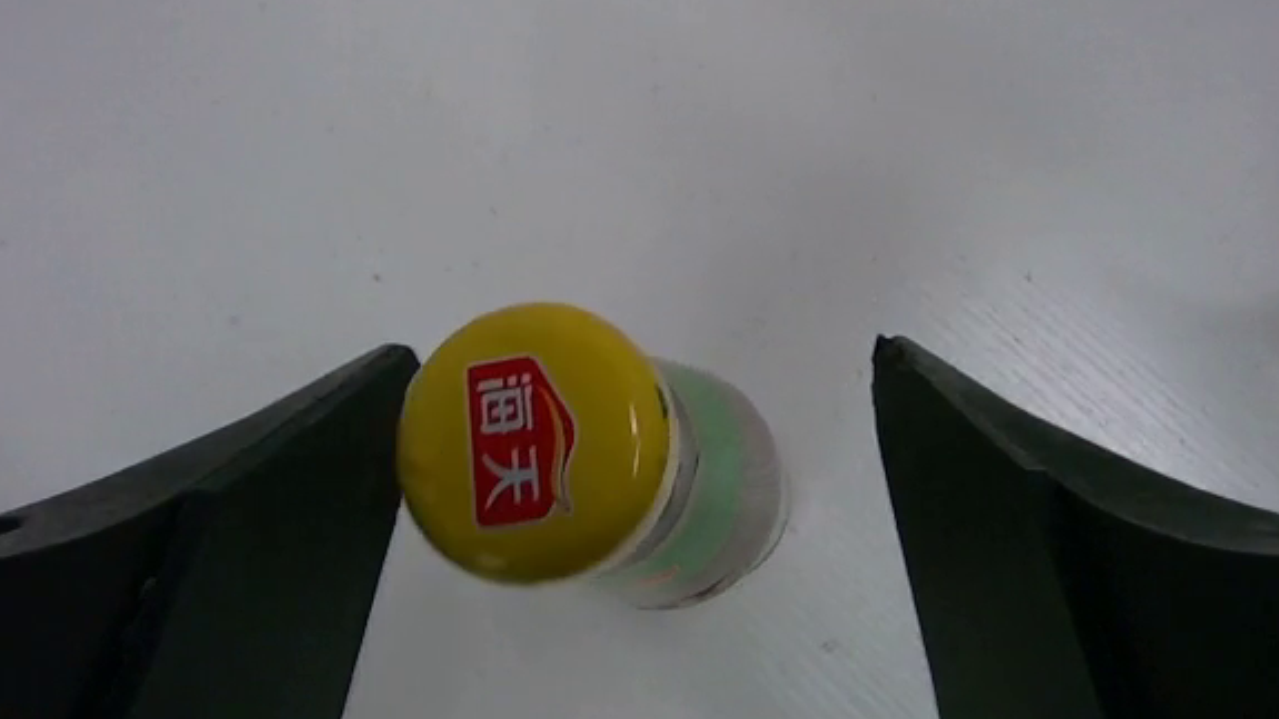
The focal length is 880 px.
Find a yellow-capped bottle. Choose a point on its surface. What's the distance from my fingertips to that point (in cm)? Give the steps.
Where the fingertips would meet: pixel (645, 360), depth ~ 14.9 cm
Yellow-capped bottle: pixel (566, 452), depth ~ 9.9 cm
Ahead = object depth - fingertip depth = 9.9 - 14.9 = -5.0 cm
Right of the fingertips ~ -0.7 cm
Down from the fingertips ~ 0.4 cm
Straight-line distance = sqrt(ahead**2 + right**2 + down**2) = sqrt((-5.0)**2 + (-0.7)**2 + 0.4**2) = 5.1 cm
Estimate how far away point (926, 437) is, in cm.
12.1
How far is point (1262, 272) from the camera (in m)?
0.278
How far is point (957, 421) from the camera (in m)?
0.106
